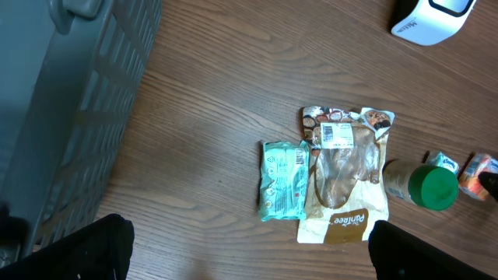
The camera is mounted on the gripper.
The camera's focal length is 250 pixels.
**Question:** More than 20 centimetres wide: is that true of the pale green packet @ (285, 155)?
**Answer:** No.

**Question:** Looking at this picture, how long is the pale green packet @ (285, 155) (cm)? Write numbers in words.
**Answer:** Eleven centimetres.

